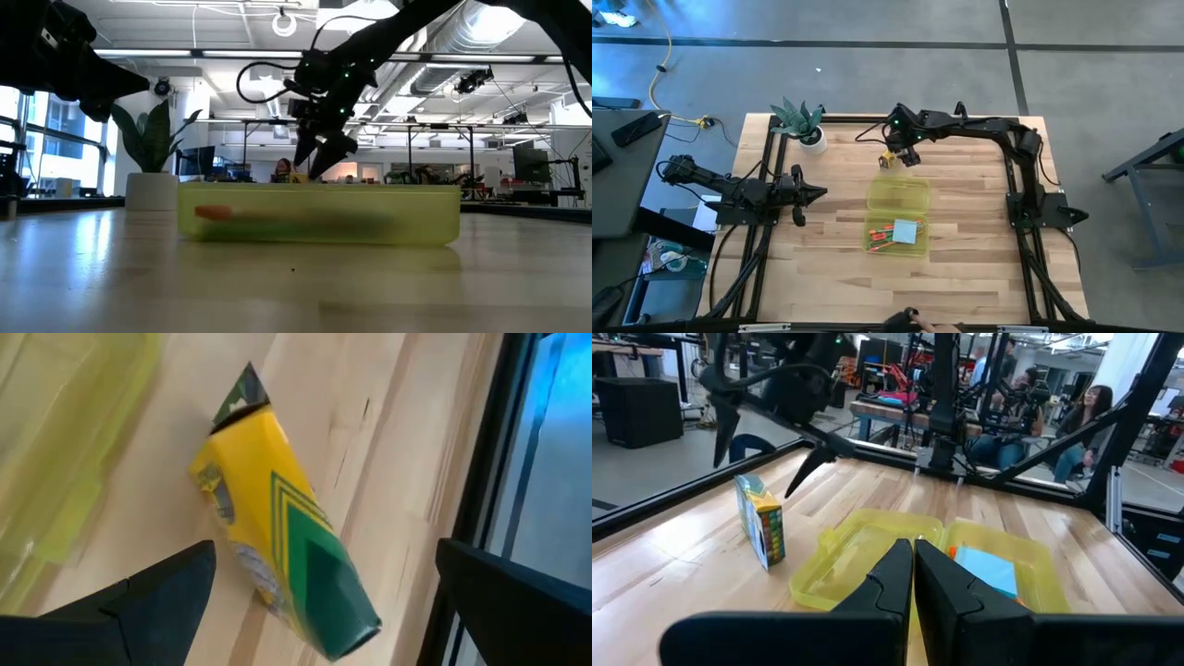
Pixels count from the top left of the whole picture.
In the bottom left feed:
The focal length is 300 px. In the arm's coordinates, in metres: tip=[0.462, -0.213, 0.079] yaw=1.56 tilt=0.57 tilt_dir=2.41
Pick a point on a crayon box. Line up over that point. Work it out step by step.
Crayon box: pixel (278, 541)
Where the gripper would land: (323, 549)
Gap right in the picture ~ -0.018 m
Gap up in the picture ~ 0.003 m
Picture right, in the arm's axes = (cos(yaw), sin(yaw)) = (cos(1.56), sin(1.56)) = (0.011, 1.000)
Picture up, in the arm's axes = (-sin(yaw), cos(yaw)) = (-1.000, 0.011)
Move = gap right * picture right + gap up * picture up = -0.018 * (0.011, 1.000) + 0.003 * (-1.000, 0.011) = (-0.003, -0.018) m
New position = tip + move = (0.462, -0.213) + (-0.003, -0.018) = (0.459, -0.231) m
Distance to move = sqrt((-0.003)**2 + (-0.018)**2) = 0.018 m
Lined up before moving (within 0.02 m)? 0.018 < 0.02, so yes
